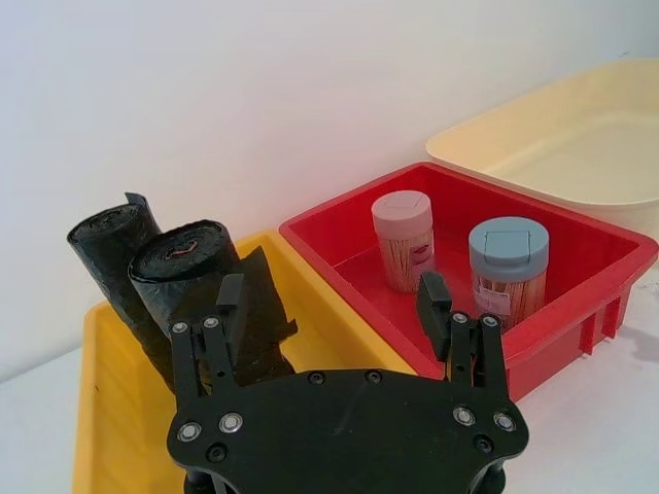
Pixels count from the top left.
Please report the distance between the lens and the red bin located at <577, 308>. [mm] Approximately 250 mm.
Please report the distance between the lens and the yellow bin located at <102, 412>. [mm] Approximately 276 mm.
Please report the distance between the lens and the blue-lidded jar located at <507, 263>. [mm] Approximately 274 mm.
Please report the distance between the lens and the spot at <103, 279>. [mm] Approximately 247 mm.
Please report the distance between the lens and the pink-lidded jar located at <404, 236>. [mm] Approximately 354 mm.
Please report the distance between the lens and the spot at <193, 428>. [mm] Approximately 104 mm.
